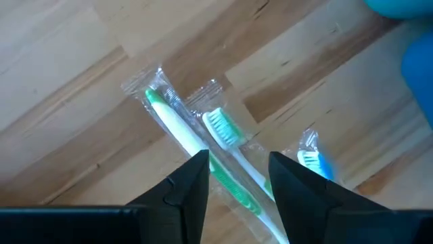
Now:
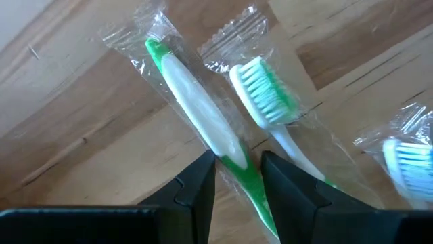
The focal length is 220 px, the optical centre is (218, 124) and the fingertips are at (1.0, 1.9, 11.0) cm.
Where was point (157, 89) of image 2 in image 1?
[159, 122]
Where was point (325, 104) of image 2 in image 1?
[262, 132]
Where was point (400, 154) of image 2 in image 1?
[306, 159]
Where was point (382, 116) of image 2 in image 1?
[294, 137]
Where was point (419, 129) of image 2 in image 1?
[312, 143]
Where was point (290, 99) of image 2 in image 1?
[239, 131]
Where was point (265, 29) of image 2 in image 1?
[221, 92]
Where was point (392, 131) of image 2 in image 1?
[300, 145]
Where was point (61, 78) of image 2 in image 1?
[84, 120]
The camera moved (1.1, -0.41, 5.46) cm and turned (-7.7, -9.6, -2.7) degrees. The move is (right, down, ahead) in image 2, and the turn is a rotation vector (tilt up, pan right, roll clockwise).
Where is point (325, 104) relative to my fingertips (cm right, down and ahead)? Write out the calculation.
In image 1: (262, 132)
Lens distortion: small
Corrected for the turn = (262, 132) rotated by (7.7, 9.6, 2.7) degrees = (303, 105)
Shift in x = 303 − 325 = -22 px
Pixels from centre = 303 − 218 = 85 px
Depth = (focal length × move right − pixels from centre × move ahead) / shift = (220 × 1.1 − 85 × 5.46) / (-22) = (242 − 464.1) / (-22) = -222.1 / (-22) = 10.1 cm
Right of the camera = (x − centre x) × depth / focal length = (325 − 218) × 10.1 / 220 = 4.9 cm
Down from the camera = (y − centre y) × depth / focal length = (104 − 124) × 10.1 / 220 = -0.9 cm
From the fingertips = (right, down, depth) − fingertips = (4.9, -0.9, 10.1) − (1.0, 1.9, 11.0) = (3.9, -2.8, -0.9) cm
Would the fingertips close on that exact spot? no
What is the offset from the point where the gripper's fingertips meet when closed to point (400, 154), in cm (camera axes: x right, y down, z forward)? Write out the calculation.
In image 1: (306, 159)
Lens distortion: small
Corrected for the turn = (306, 159) rotated by (7.7, 9.6, 2.7) degrees = (349, 136)
Shift in x = 349 − 400 = -51 px
Pixels from centre = 349 − 218 = 131 px
Depth = (focal length × move right − pixels from centre × move ahead) / shift = (220 × 1.1 − 131 × 5.46) / (-51) = (242 − 715.26) / (-51) = -473.26 / (-51) = 9.3 cm
Right of the camera = (x − centre x) × depth / focal length = (400 − 218) × 9.3 / 220 = 7.7 cm
Down from the camera = (y − centre y) × depth / focal length = (154 − 124) × 9.3 / 220 = 1.3 cm
From the fingertips = (right, down, depth) − fingertips = (7.7, 1.3, 9.3) − (1.0, 1.9, 11.0) = (6.7, -0.6, -1.7) cm
Would the fingertips close on that exact spot? no
